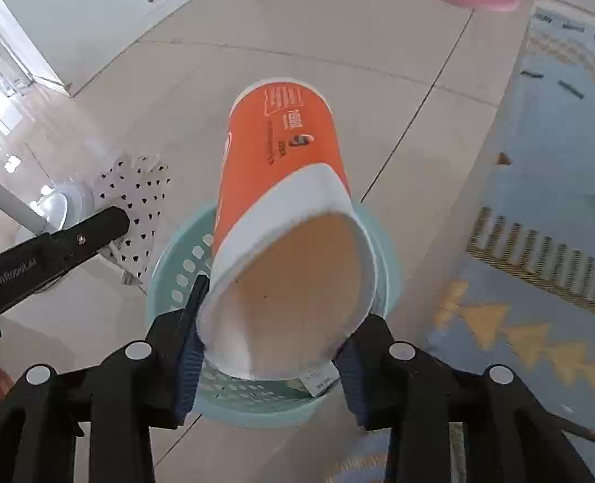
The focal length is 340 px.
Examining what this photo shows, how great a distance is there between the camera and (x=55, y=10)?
3.365ft

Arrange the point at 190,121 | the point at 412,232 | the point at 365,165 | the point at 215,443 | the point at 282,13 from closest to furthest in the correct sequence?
the point at 215,443, the point at 412,232, the point at 365,165, the point at 190,121, the point at 282,13

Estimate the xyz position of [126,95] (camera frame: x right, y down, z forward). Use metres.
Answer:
(-0.671, -0.564, 1.138)

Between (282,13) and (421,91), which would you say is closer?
(421,91)

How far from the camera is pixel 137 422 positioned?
0.191 feet

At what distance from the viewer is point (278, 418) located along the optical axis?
0.269 metres

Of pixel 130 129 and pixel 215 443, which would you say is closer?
pixel 215 443

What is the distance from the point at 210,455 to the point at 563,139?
599 mm

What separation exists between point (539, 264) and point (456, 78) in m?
0.789

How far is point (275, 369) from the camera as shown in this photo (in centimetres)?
9.9

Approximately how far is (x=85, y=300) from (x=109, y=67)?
4.156 ft

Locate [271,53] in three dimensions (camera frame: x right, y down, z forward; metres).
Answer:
(-0.076, -0.607, 0.995)

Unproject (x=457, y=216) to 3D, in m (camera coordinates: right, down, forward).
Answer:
(0.087, -0.011, 0.171)

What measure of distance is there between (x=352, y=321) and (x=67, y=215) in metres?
0.968

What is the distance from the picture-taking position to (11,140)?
1.370 metres

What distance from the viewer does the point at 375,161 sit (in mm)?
689

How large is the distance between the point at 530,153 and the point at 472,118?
603mm

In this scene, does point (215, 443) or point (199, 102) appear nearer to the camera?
point (215, 443)

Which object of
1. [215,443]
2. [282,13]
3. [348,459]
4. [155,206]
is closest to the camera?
[348,459]

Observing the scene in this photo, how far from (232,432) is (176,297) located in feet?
0.878

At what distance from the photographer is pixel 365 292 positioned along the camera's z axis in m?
0.090

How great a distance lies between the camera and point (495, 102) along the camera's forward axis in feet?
2.219

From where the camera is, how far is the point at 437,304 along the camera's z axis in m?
0.153
